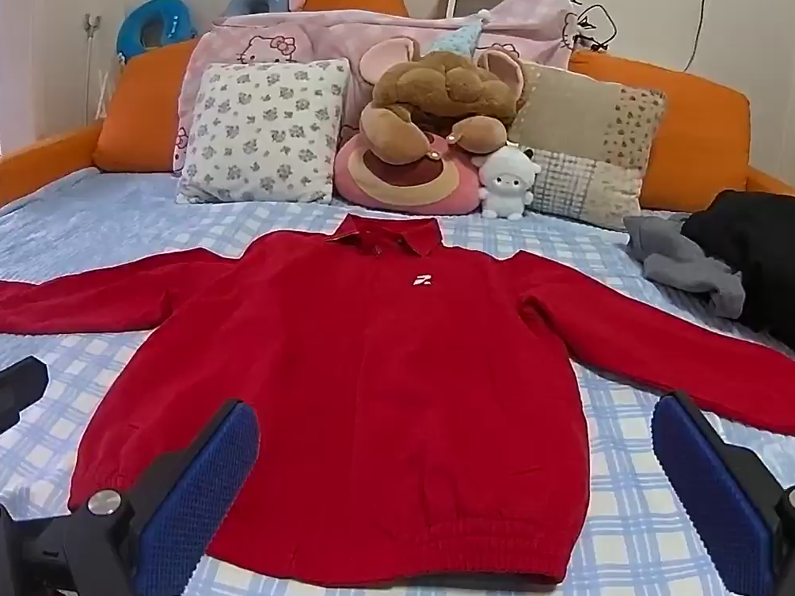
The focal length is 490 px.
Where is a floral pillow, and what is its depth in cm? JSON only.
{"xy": [266, 122], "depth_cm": 105.1}
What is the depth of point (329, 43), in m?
1.19
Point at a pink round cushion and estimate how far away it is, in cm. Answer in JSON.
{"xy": [442, 186], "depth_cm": 106.0}
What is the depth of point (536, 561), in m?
0.29
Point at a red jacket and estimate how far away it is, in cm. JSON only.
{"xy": [402, 368], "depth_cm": 49.6}
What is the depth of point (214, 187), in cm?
103.3
